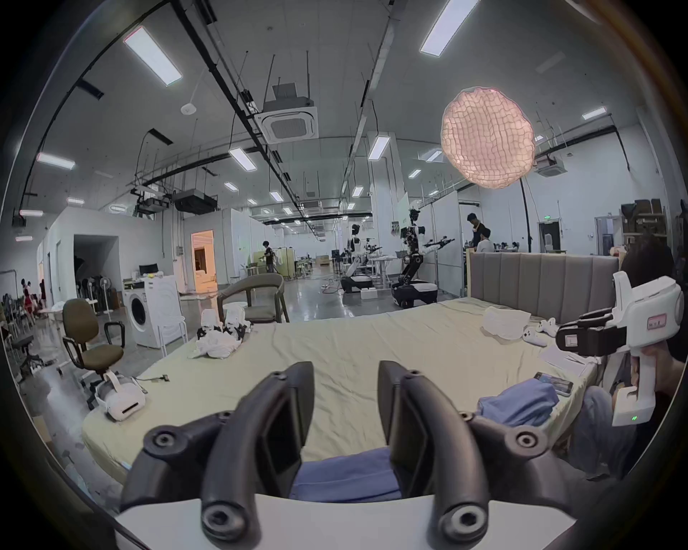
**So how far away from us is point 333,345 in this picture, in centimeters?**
89.2 cm

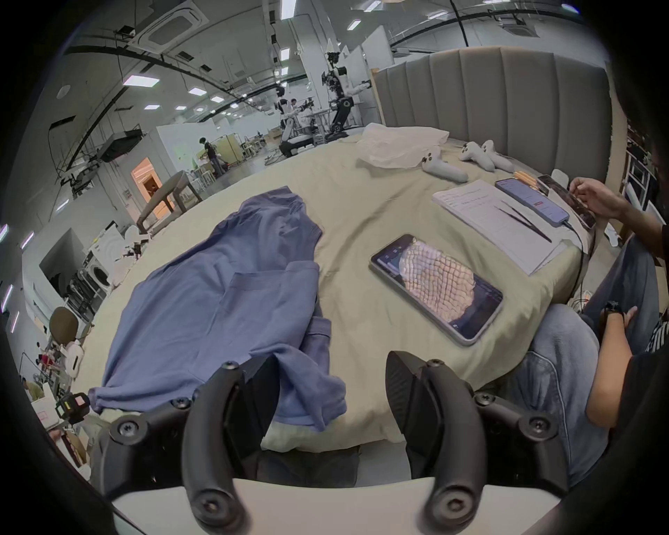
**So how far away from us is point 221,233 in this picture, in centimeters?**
41.6 cm

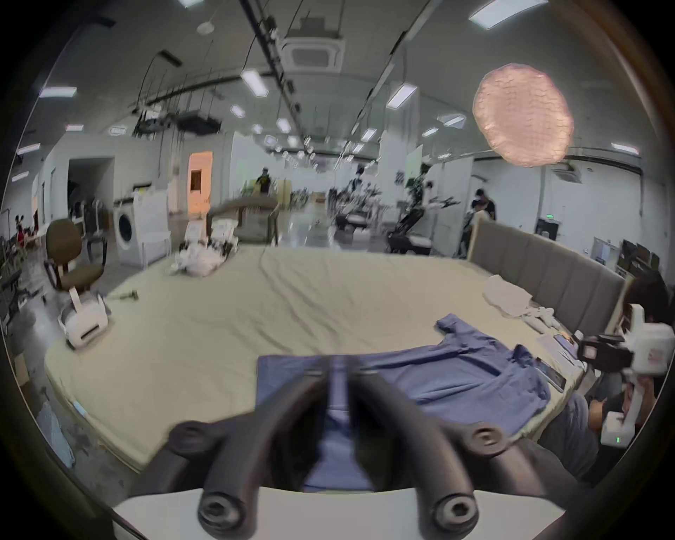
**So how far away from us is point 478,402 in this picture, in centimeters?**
28.1 cm

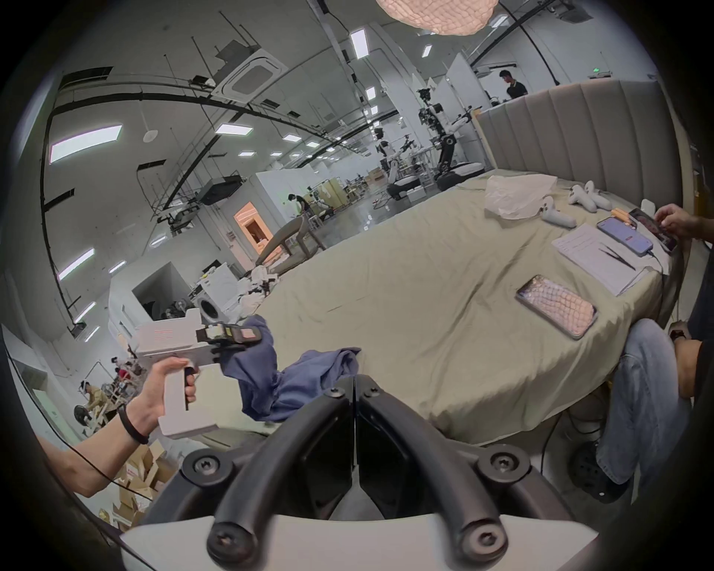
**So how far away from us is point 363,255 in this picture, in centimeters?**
89.2 cm

